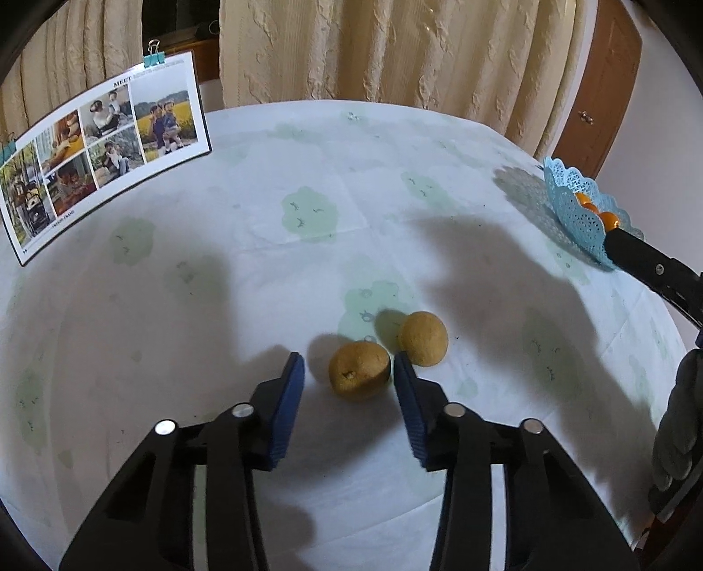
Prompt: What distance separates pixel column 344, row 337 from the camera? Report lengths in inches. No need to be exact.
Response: 6

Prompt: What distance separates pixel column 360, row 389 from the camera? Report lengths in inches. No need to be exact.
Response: 4

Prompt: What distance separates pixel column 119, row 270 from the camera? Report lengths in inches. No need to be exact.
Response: 6

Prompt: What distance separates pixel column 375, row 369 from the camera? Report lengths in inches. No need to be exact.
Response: 4

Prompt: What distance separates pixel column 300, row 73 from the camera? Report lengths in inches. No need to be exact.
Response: 17

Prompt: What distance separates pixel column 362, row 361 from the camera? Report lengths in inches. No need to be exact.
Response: 4

